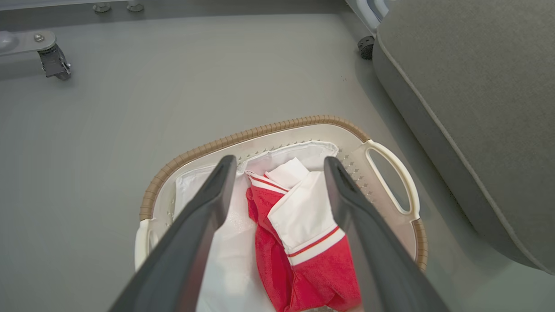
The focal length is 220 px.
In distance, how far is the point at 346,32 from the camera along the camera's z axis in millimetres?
652

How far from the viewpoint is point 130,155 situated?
0.372m

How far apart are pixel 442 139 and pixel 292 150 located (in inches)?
11.93

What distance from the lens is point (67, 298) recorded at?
27.9cm

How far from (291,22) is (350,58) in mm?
198

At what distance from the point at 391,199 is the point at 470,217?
0.276 metres

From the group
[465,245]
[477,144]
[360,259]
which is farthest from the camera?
[465,245]

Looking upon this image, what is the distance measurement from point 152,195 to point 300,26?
60.4cm

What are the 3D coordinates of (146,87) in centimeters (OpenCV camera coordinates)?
(-26.4, -13.8, 43.0)

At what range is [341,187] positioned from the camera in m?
0.087

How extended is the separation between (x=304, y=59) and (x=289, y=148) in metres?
0.341

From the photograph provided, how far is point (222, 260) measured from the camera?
285 millimetres

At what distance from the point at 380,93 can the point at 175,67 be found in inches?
19.97

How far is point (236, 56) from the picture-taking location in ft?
1.696

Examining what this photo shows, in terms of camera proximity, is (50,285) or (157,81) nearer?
(50,285)

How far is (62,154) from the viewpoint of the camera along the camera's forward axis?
34.7cm

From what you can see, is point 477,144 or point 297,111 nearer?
point 477,144

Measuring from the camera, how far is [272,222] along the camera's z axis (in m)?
0.262

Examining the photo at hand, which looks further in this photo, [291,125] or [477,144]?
[477,144]

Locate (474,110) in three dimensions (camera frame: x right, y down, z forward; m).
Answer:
(0.320, -0.073, 0.349)

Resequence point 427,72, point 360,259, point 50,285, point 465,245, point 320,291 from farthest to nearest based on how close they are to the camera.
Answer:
point 465,245, point 427,72, point 50,285, point 320,291, point 360,259

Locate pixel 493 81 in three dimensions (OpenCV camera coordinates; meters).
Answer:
(0.323, -0.111, 0.316)

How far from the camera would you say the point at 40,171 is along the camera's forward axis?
12.98 inches
